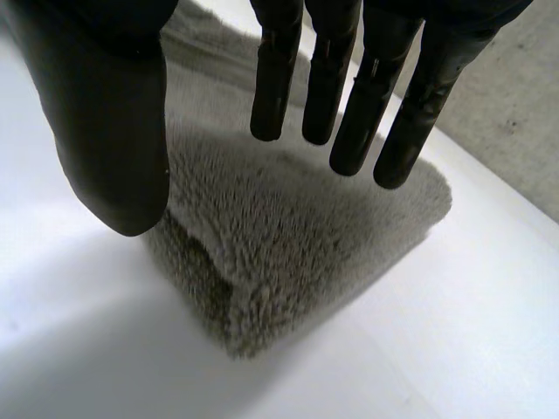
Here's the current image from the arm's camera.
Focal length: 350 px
What distance separates the point at <542, 144> from the camera? 53.8 centimetres
If I'm looking through this camera, how far away is the point at <485, 272>? 34.5 centimetres
Depth ordering question: the point at <481, 234> in front of the point at <536, 93> relative to the camera? Return a boolean. true
How far away does the point at <527, 237> sit from the point where this was shot? 45.2 centimetres
